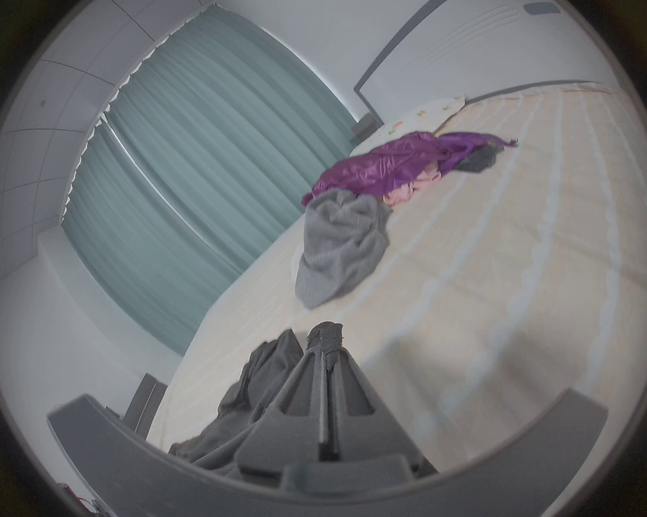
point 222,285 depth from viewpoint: 1.530 m.
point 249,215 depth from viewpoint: 1.369 m.
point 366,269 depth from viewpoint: 0.234 m.
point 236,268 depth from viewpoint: 1.501 m.
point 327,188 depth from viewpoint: 0.331 m.
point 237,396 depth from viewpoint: 0.188 m.
